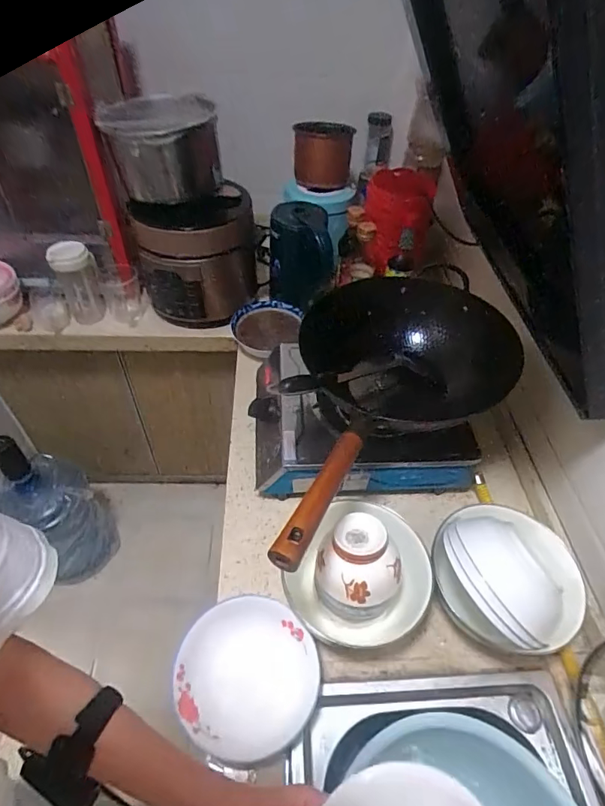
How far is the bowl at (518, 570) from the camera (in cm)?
64.8
